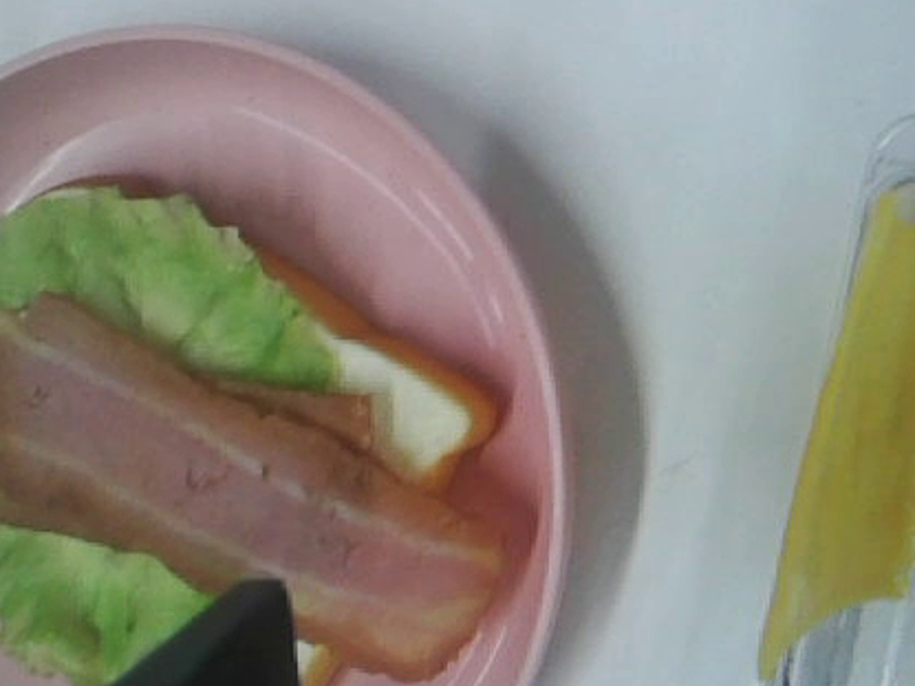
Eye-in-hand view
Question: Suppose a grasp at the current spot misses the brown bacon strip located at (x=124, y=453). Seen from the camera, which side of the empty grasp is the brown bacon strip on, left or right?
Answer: left

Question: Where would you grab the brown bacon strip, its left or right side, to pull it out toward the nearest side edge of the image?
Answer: left

